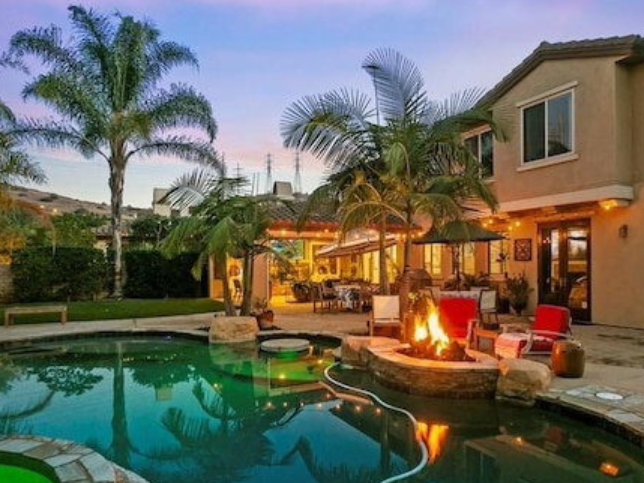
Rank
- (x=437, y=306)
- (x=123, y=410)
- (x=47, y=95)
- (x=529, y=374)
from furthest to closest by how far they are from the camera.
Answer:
(x=47, y=95) → (x=437, y=306) → (x=123, y=410) → (x=529, y=374)

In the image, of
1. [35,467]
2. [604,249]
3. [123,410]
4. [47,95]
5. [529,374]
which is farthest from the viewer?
[47,95]

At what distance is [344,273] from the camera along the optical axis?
22.8m

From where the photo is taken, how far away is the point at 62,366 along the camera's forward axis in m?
9.91

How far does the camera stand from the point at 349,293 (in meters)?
16.2

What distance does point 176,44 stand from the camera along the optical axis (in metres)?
19.6

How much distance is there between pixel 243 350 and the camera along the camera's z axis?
35.1ft

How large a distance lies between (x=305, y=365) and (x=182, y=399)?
8.46 ft

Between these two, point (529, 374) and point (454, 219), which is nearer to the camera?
point (529, 374)

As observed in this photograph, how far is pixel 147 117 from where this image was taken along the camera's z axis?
18.2 m

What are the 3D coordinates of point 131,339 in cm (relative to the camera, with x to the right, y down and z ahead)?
(-505, 267, 1268)

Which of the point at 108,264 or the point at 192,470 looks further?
the point at 108,264

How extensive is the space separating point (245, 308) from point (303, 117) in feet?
19.3

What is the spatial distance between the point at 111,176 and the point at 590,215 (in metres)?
16.7

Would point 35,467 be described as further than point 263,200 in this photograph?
No

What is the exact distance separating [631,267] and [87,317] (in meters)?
15.7

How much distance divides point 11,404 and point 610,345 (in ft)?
34.8

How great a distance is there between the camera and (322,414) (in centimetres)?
637

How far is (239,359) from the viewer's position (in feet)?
32.3

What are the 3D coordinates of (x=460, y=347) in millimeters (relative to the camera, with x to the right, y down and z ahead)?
(2210, 1691, 7004)

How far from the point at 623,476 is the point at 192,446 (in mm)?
4679

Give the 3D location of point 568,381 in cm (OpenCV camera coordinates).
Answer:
(354, 202, 613)

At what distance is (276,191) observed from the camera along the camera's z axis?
28234mm
